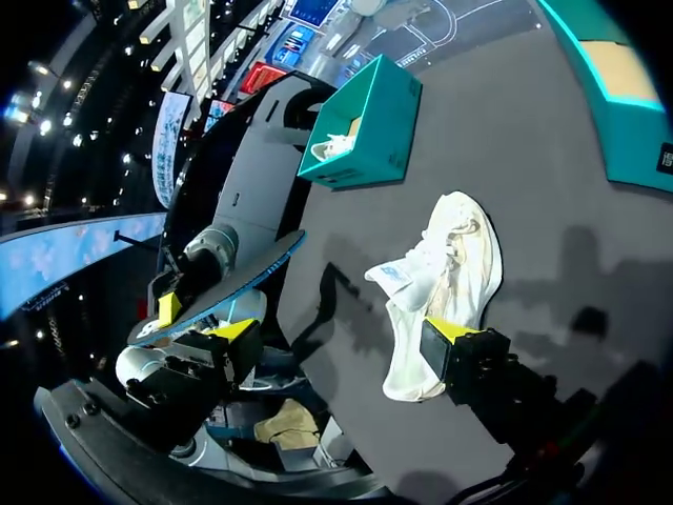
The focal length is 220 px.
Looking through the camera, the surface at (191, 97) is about 4.486 metres away.
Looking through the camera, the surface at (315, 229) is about 0.826 metres away.
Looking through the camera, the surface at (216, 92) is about 4.801 metres away.
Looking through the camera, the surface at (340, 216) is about 0.679 metres away.
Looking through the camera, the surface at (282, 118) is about 2.405 metres away.
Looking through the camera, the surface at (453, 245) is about 0.242 metres away.
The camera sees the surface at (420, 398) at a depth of 0.202 metres.
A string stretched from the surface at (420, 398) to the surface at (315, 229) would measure 0.690 metres.
